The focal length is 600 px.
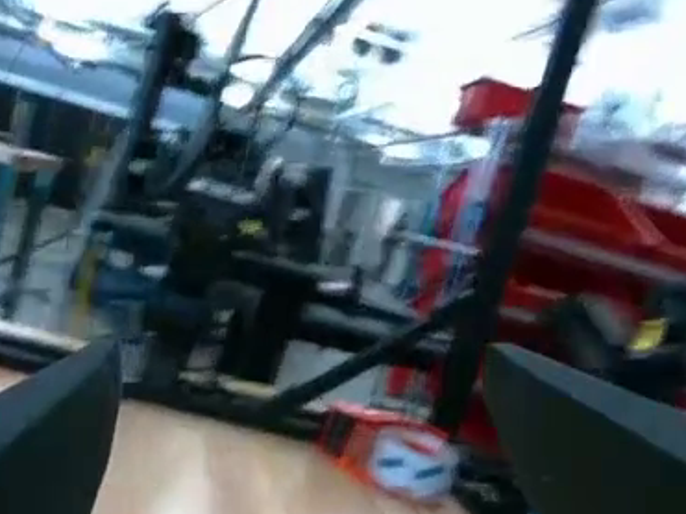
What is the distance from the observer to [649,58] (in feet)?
11.792

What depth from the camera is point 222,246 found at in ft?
2.209

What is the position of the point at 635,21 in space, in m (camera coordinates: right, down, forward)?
(1.602, -1.316, 3.616)

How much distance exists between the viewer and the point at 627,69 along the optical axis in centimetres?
364.4

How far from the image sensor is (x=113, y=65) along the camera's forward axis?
11.692 feet

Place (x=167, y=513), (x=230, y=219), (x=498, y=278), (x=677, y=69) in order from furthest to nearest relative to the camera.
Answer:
1. (x=677, y=69)
2. (x=498, y=278)
3. (x=230, y=219)
4. (x=167, y=513)

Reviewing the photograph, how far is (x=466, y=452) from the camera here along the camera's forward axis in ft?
2.598

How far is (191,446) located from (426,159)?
3504 mm

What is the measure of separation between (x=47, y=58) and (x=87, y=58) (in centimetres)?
27.0

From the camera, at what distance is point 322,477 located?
24.57 inches

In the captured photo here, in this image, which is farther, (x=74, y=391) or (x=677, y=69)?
(x=677, y=69)

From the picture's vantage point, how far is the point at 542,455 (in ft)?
0.309

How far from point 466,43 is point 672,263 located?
9.985ft

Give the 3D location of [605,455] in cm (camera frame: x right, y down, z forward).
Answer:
(3.3, 2.5, 8.1)

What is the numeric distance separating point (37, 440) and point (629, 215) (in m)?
1.448

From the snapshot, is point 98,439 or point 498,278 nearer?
point 98,439

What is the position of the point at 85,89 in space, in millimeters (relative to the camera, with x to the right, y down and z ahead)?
(-1595, -1042, 3523)

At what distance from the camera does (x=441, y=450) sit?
67.3 centimetres

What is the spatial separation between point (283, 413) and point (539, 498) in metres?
0.661

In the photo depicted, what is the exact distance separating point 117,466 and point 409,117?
3.806m

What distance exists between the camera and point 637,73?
363.0 cm

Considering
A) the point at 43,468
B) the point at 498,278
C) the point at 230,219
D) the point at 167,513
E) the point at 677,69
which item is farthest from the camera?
the point at 677,69

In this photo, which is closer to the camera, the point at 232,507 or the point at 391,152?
the point at 232,507
